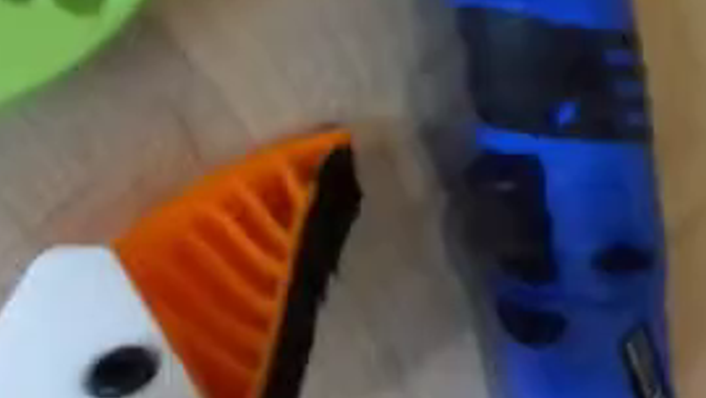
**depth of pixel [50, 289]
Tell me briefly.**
Estimated at 5.7 inches.

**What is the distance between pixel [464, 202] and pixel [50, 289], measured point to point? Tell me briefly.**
Around 4.3 inches.

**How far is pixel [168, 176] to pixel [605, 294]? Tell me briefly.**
That's roughly 3.6 inches.

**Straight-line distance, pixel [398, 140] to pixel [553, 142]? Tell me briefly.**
About 1.6 inches.

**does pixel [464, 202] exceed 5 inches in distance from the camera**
yes

